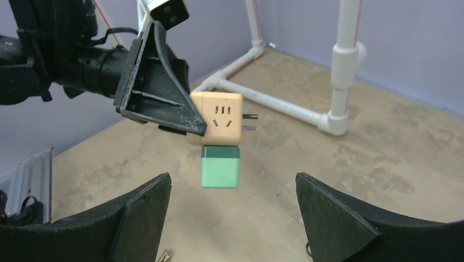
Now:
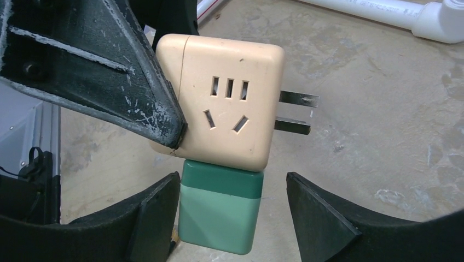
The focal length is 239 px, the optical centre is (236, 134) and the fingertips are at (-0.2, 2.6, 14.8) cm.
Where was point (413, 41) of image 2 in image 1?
[318, 132]
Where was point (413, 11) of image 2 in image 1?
[316, 117]
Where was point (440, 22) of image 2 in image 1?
[328, 124]
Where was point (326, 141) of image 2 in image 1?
[271, 189]
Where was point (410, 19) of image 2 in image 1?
[315, 120]
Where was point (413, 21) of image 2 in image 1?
[317, 122]
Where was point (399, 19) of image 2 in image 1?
[310, 120]
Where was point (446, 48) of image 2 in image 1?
[334, 138]
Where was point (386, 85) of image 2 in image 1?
[305, 157]
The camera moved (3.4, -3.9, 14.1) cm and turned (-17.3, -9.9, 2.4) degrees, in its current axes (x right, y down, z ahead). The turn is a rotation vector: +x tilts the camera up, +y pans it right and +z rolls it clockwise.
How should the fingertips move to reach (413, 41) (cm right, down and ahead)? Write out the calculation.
In image 1: (318, 132)
Lens distortion: small
With the camera's turn undone = (318, 132) rotated by (17.3, 9.9, -2.4) degrees = (372, 49)
Parallax in x = 372 - 413 = -41 px
Pixels from centre = 372 - 236 = 136 px
Depth = (focal length × move right - pixels from centre × move ahead) / parallax = (239 × 3.4 - 136 × 14.1) / (-41) = (812.6 - 1917.6) / (-41) = -1105 / (-41) = 27.0 cm
Right of the camera ≈ 20.4 cm
Down from the camera ≈ -10.8 cm
From the fingertips = (right, down, depth) - fingertips = (20.4, -10.8, 27.0) - (-0.2, 2.6, 14.8) = (20.6, -13.4, 12.2) cm
Would closing now pinch that exact spot? no
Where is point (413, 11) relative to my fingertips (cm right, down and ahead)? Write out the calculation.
In image 1: (316, 117)
Lens distortion: small
With the camera's turn undone = (316, 117) rotated by (17.3, 9.9, -2.4) degrees = (371, 31)
Parallax in x = 371 - 413 = -42 px
Pixels from centre = 371 - 236 = 135 px
Depth = (focal length × move right - pixels from centre × move ahead) / parallax = (239 × 3.4 - 135 × 14.1) / (-42) = (812.6 - 1903.5) / (-42) = -1090.9 / (-42) = 26.0 cm
Right of the camera ≈ 19.7 cm
Down from the camera ≈ -13.6 cm
From the fingertips = (right, down, depth) - fingertips = (19.7, -13.6, 26.0) - (-0.2, 2.6, 14.8) = (19.9, -16.2, 11.2) cm
Would closing now pinch that exact spot? no
